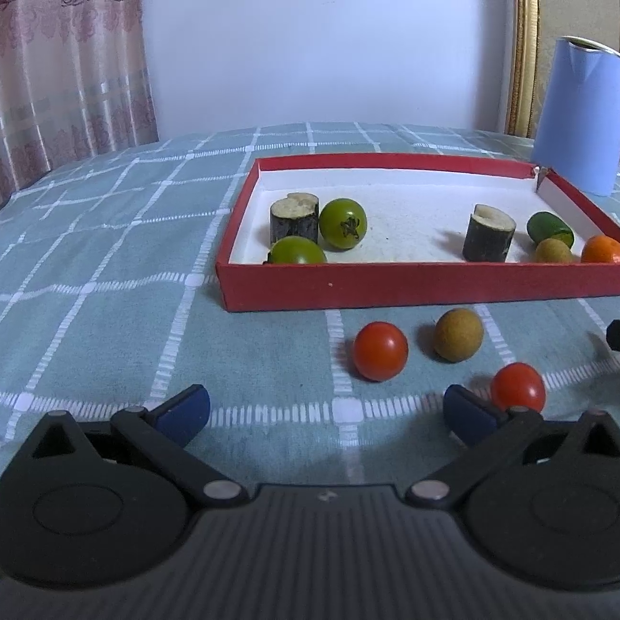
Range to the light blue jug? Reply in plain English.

I'd estimate 0.355 meters.

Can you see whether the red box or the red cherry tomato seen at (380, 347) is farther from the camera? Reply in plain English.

The more distant is the red box.

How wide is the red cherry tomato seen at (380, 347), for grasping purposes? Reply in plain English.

Something like 0.025 meters.

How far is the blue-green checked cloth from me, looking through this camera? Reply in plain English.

Somewhere near 0.205 meters.

